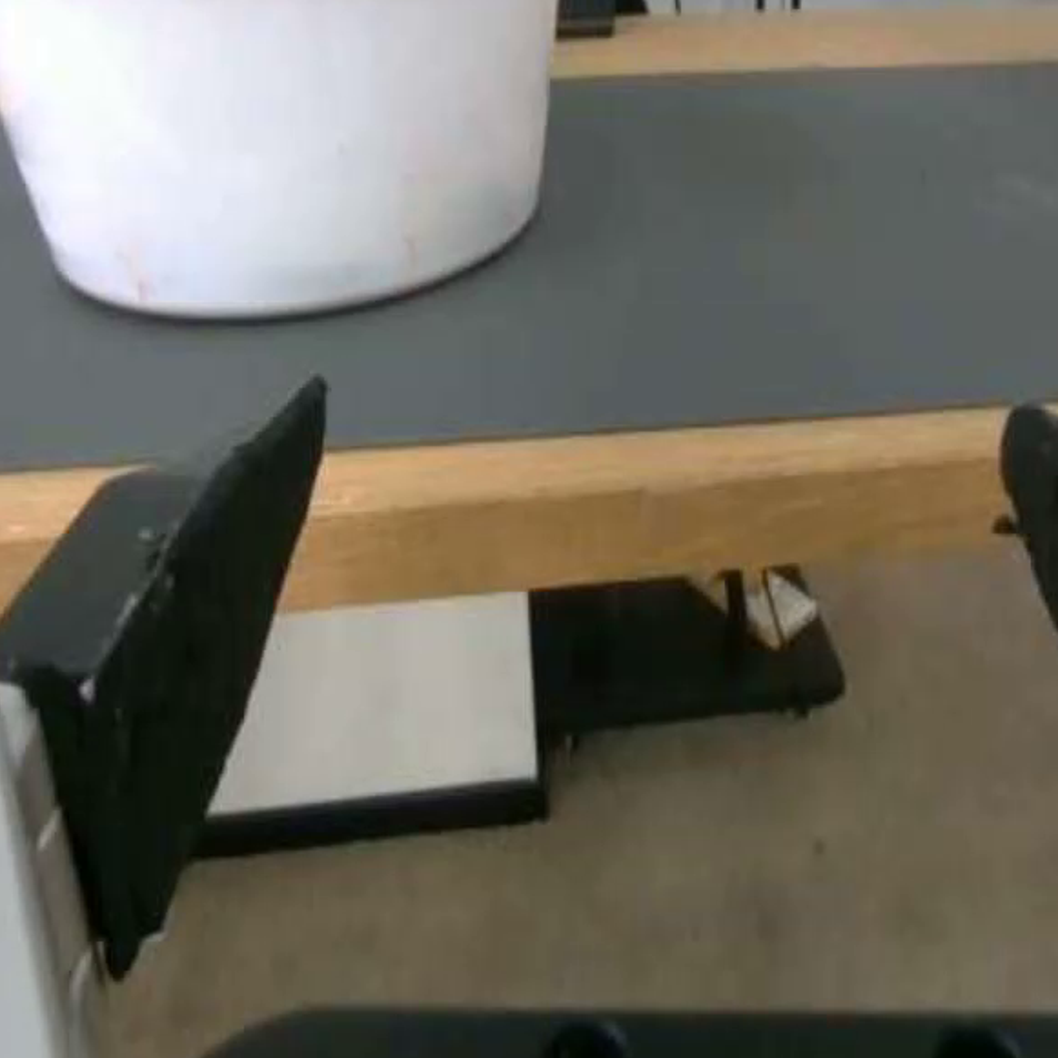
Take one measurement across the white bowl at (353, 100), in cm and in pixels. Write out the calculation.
Real span ≈ 18.2 cm
Opposite edges: (5, 126), (546, 86)
Apparent span = √((546 − 5)² + (126 − 86)²) = 542 px
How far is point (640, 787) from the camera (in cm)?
125.5
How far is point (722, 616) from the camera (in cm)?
140.9
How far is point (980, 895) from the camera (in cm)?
113.2
